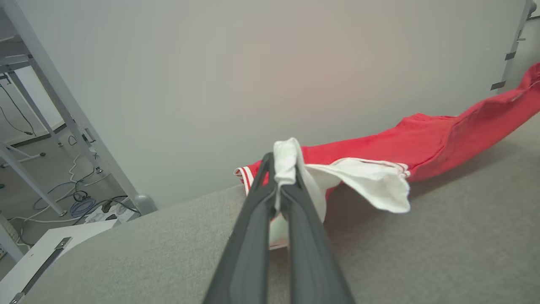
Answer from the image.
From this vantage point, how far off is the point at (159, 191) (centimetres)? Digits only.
58
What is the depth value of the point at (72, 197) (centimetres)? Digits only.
108
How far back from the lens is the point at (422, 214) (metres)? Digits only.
0.22
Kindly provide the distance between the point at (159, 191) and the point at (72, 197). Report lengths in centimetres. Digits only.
93
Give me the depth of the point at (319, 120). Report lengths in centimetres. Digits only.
56
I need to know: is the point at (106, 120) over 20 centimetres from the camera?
yes
